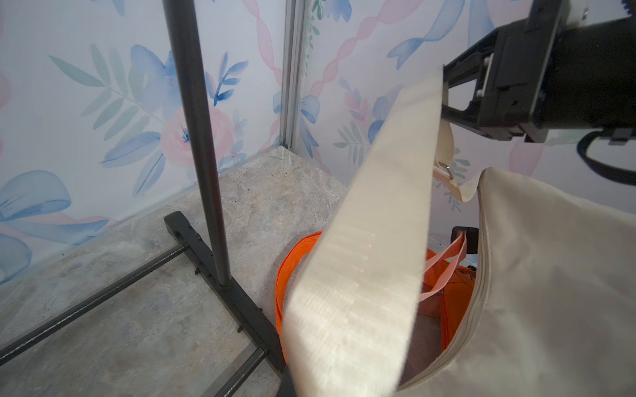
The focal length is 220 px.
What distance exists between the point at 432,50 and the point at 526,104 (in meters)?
0.291

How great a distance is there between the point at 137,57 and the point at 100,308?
0.308 metres

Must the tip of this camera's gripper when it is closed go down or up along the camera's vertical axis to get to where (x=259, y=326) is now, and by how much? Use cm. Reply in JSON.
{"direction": "down", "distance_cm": 9.3}

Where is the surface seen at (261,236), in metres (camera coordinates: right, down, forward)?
(-0.091, 0.055, 0.387)

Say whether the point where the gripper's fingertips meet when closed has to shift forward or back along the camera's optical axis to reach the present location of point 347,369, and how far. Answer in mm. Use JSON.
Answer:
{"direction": "back", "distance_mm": 38}

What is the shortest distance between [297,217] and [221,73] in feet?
0.922

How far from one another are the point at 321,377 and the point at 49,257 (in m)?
0.457

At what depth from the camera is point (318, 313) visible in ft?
0.218

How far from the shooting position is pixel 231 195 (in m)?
0.441

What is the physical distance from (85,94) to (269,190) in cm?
28.9

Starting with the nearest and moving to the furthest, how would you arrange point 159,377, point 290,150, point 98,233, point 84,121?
point 159,377 < point 84,121 < point 98,233 < point 290,150

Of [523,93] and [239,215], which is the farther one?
[239,215]

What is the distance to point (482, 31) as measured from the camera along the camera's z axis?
0.315m

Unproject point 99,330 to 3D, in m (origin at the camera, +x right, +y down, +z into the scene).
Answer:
(-0.254, 0.142, 0.263)

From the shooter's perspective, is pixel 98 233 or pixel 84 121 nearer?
pixel 84 121

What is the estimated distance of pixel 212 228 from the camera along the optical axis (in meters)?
0.221

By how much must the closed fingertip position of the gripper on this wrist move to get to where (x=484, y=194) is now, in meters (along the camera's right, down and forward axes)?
(0.166, -0.058, 0.120)

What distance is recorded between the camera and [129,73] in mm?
298

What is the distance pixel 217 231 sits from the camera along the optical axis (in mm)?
224

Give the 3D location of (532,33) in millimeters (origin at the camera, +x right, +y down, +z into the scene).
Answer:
(134, -97, 137)

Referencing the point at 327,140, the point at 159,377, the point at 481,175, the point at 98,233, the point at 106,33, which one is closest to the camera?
the point at 481,175

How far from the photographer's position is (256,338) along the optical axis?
0.269 m

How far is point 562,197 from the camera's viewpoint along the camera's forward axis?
0.192m

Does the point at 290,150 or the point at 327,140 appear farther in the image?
the point at 290,150

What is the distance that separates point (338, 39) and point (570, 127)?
409mm

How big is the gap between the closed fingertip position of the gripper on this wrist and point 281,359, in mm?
203

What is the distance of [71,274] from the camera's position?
0.980 feet
